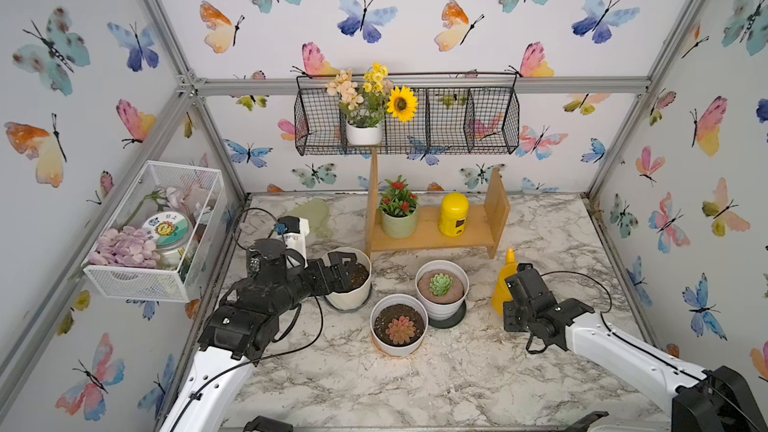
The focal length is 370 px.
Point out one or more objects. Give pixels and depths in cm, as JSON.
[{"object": "white round front pot", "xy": [399, 321], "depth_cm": 83.4}, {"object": "yellow plastic bottle", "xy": [454, 206], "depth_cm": 95.9}, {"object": "round green labelled tin", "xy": [167, 229], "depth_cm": 66.7}, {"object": "pink green succulent", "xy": [400, 330], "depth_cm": 82.4}, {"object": "green pot red flowers", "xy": [398, 205], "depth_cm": 93.8}, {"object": "pink stones bag", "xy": [127, 246], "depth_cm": 60.6}]
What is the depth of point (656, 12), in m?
0.840
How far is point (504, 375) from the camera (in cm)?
86.5
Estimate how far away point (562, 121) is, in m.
1.044
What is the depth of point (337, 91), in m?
0.852
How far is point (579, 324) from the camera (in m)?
0.584
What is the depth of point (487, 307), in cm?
97.3
